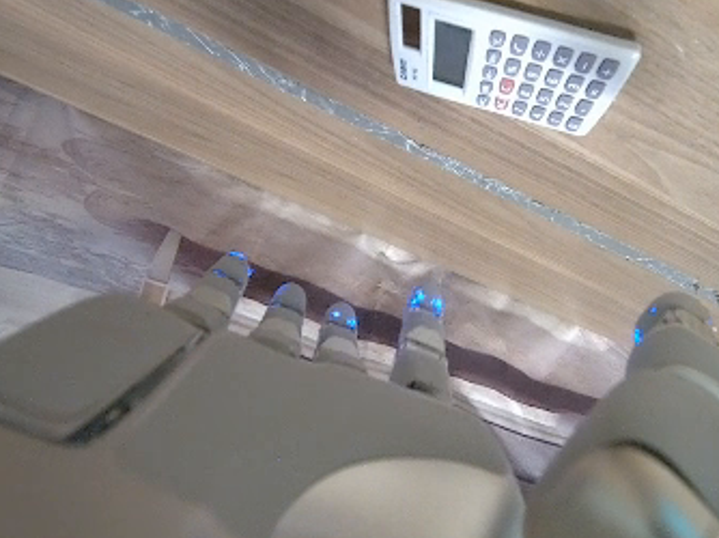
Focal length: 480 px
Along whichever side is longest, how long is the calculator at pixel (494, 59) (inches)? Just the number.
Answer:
3.4
